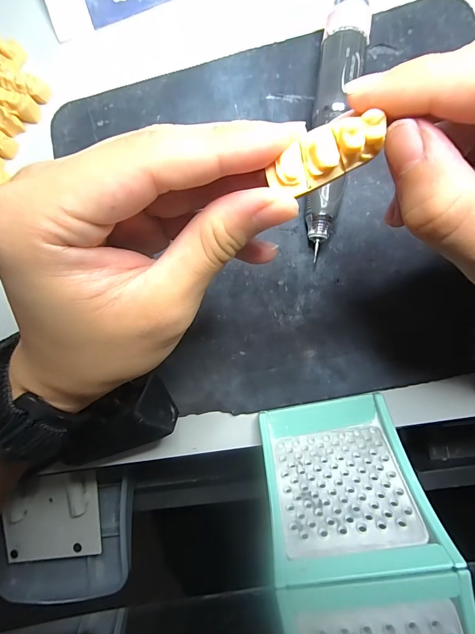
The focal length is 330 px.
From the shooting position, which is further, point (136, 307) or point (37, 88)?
point (37, 88)

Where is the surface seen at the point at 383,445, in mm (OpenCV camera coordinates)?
(81, 71, 185)

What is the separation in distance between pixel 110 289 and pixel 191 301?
0.091ft

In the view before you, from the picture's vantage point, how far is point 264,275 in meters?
0.22

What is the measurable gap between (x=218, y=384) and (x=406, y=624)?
0.458ft

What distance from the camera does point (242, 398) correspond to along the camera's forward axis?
0.21 meters

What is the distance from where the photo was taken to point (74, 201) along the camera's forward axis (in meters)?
0.09

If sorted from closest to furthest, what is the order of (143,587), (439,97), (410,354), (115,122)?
(439,97), (410,354), (115,122), (143,587)

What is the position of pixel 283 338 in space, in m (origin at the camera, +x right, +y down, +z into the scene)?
(0.029, 0.013, 0.213)

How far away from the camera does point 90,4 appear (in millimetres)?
250

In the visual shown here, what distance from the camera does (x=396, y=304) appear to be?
20.1 cm

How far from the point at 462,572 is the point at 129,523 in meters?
0.27

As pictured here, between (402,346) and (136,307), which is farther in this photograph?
(402,346)

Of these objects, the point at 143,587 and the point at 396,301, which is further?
the point at 143,587

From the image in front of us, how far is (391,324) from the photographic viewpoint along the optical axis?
20.2 centimetres

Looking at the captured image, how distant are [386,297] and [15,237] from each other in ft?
0.62

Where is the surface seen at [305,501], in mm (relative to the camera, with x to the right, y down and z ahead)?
(35, 94, 171)

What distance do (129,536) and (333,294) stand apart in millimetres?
275

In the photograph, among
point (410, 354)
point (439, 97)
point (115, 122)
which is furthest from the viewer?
point (115, 122)

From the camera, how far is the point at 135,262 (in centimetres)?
11.8

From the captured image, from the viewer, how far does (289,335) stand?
0.21 meters

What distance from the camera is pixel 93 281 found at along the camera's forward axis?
0.11m

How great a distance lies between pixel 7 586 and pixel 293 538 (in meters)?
0.31
